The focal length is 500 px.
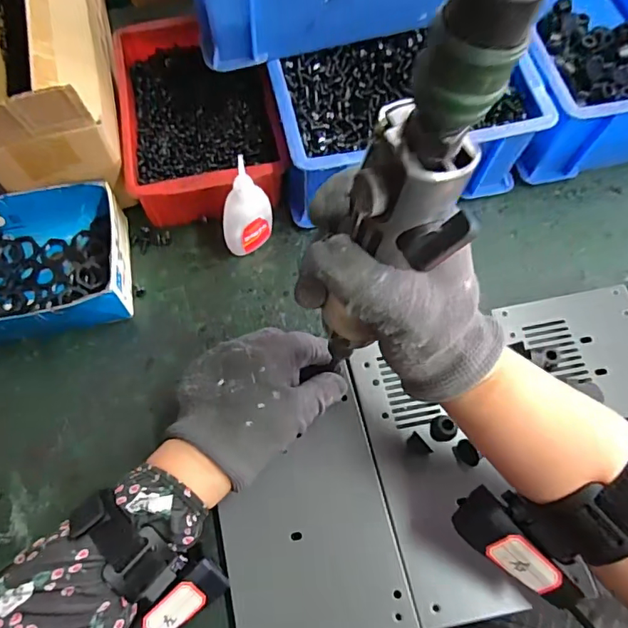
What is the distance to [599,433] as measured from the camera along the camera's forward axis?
0.27 m

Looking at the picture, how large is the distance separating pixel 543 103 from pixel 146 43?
354mm

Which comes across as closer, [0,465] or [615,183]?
[0,465]

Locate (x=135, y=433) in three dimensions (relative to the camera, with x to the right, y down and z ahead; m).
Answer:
(-0.142, 0.094, 0.371)

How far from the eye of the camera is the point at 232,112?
454mm

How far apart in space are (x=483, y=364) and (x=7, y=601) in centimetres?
27.1

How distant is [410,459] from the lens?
1.184 ft

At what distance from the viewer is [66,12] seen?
403 millimetres

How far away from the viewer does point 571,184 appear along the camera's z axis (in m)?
0.48

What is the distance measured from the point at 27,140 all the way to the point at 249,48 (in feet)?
0.60

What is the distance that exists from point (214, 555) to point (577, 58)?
55.3cm

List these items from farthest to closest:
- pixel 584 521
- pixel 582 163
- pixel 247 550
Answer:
pixel 582 163, pixel 247 550, pixel 584 521

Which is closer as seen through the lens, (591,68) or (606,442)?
(606,442)

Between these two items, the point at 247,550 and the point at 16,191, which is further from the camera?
the point at 16,191

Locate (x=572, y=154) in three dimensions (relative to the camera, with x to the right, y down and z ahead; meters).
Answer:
(0.213, -0.133, 0.461)

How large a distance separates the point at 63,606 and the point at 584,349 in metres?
0.39

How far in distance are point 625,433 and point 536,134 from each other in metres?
0.25

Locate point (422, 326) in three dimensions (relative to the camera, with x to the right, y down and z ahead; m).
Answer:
(0.046, 0.006, 0.228)

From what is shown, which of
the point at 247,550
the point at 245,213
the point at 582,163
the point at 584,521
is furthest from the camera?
the point at 582,163

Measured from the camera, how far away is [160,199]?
0.41 m

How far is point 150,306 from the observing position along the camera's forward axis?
1.352 feet

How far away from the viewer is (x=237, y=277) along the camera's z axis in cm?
42.6

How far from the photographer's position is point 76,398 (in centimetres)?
37.5
